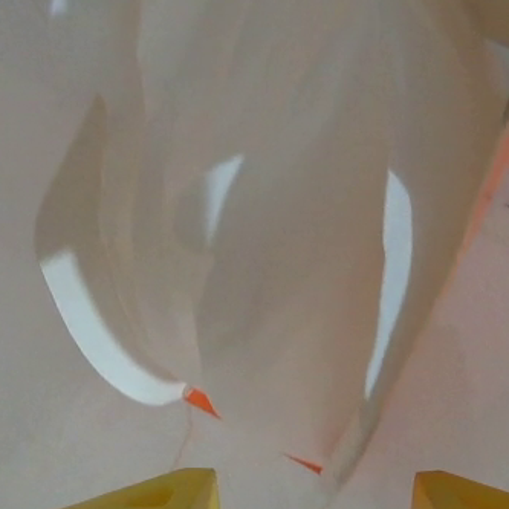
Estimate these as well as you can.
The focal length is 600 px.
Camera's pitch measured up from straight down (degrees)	13
